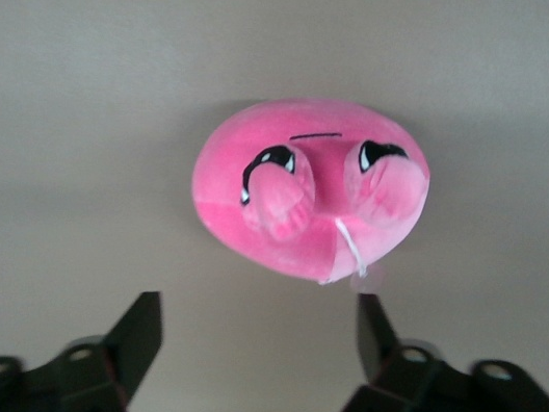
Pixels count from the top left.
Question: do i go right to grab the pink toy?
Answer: yes

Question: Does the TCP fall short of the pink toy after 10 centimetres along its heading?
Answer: no

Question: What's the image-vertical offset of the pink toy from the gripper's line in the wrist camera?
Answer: Move 4.7 centimetres up.

